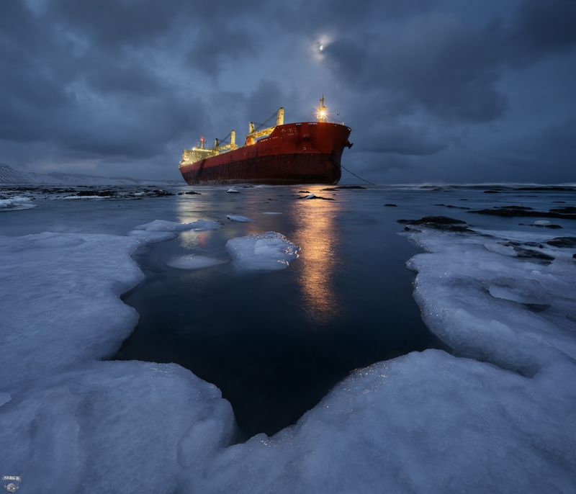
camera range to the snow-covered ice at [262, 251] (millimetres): 3419
